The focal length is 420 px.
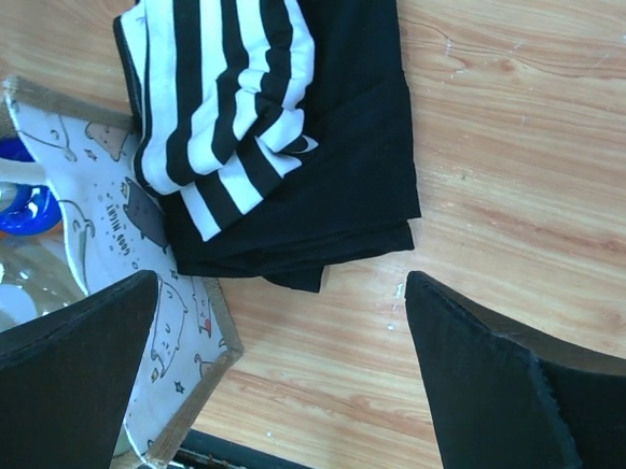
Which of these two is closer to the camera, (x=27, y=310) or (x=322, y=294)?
(x=27, y=310)

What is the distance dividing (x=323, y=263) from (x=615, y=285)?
228 mm

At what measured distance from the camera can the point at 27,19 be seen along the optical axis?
349 millimetres

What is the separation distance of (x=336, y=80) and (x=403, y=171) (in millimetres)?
83

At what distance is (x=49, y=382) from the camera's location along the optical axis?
84 millimetres

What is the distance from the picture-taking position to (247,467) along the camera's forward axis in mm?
387

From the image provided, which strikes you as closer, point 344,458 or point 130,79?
point 130,79

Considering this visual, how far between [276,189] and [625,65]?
0.273 metres

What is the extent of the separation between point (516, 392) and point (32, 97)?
0.808 ft

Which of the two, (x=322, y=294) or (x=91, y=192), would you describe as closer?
(x=91, y=192)

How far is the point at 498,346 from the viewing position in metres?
0.084

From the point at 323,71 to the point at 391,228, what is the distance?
12.6 cm

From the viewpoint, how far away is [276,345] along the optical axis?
0.365 meters

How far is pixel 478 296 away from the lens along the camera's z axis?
0.343 metres

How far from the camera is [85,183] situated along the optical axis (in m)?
0.226

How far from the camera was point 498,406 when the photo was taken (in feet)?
0.276

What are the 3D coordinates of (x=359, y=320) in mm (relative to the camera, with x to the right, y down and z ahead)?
(39, 72, 355)

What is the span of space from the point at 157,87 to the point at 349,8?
0.494 feet

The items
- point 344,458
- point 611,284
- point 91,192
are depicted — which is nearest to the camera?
point 91,192

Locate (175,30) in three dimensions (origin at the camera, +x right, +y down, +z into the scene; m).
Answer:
(-0.099, -0.147, 0.294)

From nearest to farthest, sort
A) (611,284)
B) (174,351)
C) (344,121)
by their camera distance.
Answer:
(174,351), (344,121), (611,284)

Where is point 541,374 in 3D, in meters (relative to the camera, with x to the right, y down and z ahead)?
(0.037, 0.023, 0.069)

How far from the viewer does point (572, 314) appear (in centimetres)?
33.8
